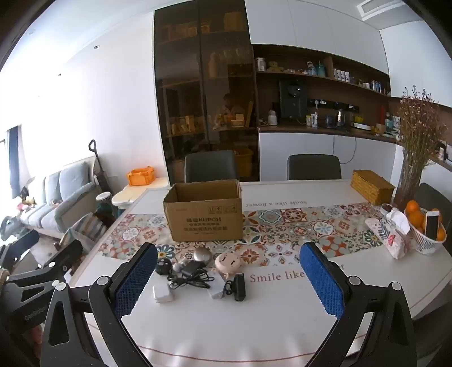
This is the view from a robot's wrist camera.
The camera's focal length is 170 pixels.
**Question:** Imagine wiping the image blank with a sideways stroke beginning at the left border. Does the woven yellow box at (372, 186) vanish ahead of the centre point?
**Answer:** no

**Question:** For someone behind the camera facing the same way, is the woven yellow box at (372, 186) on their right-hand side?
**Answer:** yes

